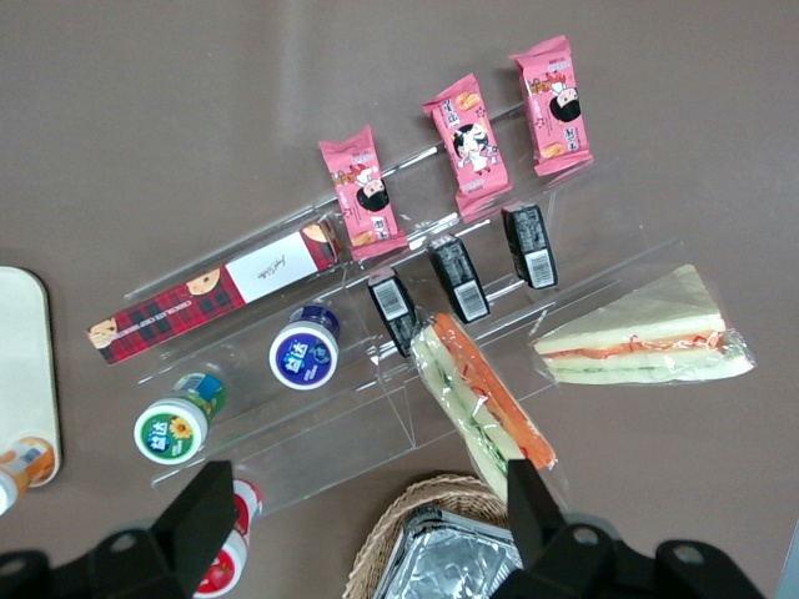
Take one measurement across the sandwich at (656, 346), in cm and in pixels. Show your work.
Physical span ≈ 12.3 cm
Edge pixels: (582, 383), (720, 315)
Span in the image = √((720 - 582)² + (383 - 315)²) = 154 px
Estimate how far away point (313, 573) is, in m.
0.635
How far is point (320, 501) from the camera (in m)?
0.614
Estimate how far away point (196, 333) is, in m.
0.547
